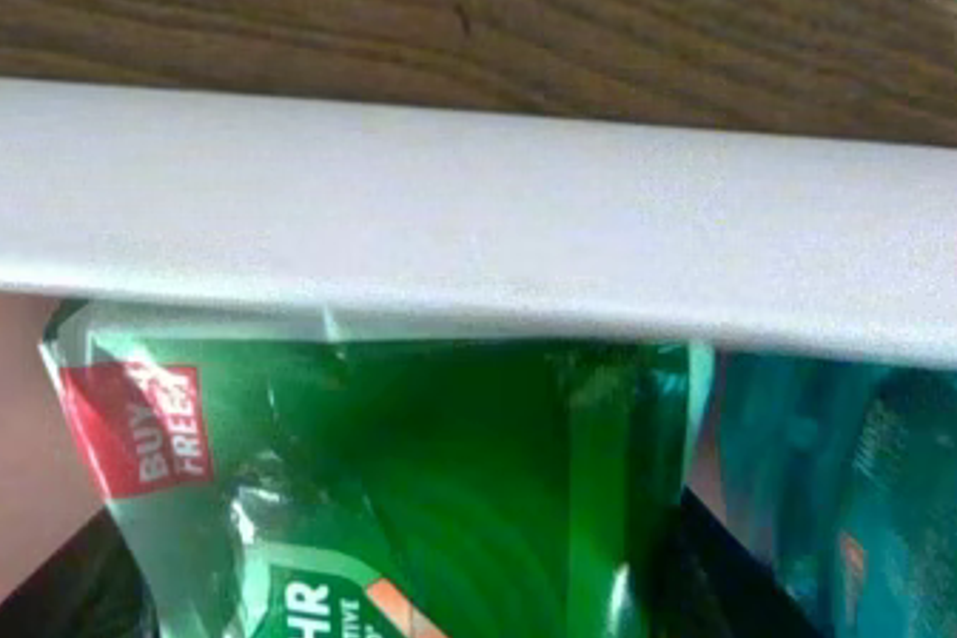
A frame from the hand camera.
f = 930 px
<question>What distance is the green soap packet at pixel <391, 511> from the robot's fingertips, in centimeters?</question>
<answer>That's about 2.7 centimeters.</answer>
